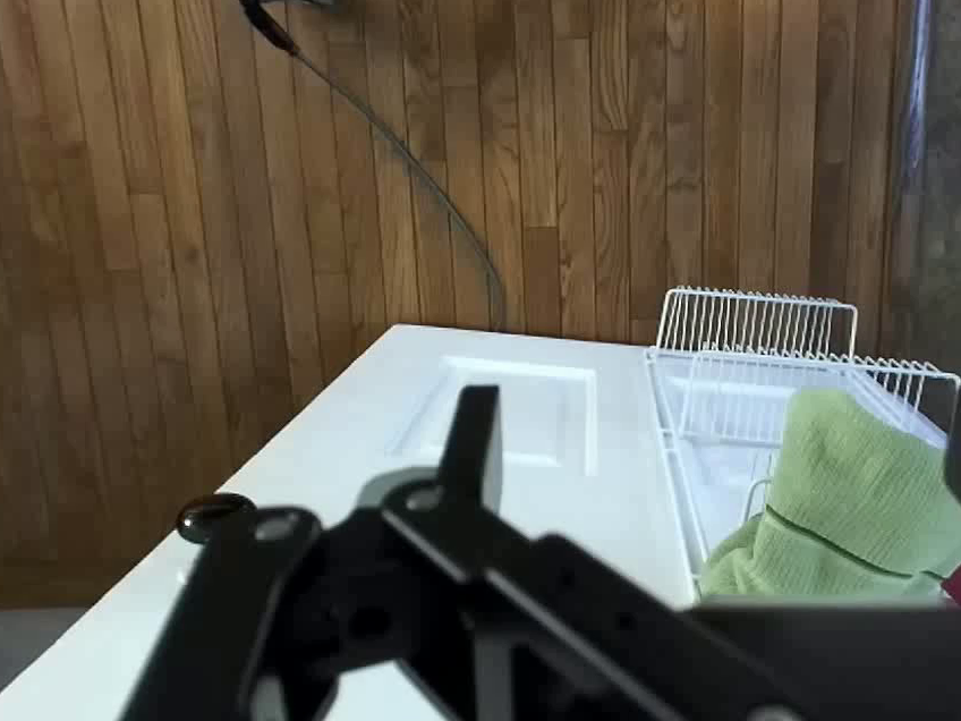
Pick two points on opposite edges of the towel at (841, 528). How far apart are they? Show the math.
Actual size ≈ 12.4 cm
Edge pixels: (769, 491), (941, 580)
Size in the image = √((941 − 769)² + (580 − 491)²) = 194 px
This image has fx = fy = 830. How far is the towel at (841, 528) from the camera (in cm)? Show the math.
Depth = focal length × actual size / size in the image = 830 × 12.4 / 194 = 53.1 cm
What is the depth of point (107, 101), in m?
1.310
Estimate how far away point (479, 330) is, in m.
1.358
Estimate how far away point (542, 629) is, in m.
0.085
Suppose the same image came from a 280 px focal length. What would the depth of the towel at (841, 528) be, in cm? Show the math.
Depth = focal length × actual size / size in the image = 280 × 12.4 / 194 = 17.9 cm
